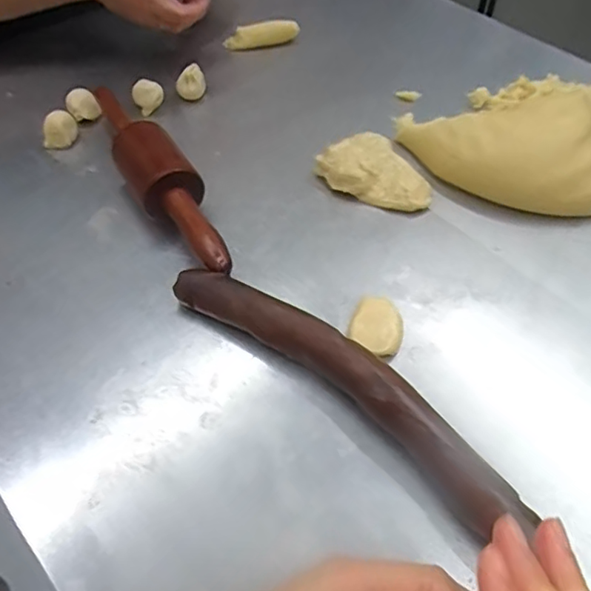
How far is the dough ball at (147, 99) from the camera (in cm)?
63.9
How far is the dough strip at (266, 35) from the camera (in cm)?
72.6
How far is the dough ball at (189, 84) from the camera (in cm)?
65.8
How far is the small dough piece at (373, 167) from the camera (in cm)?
55.6
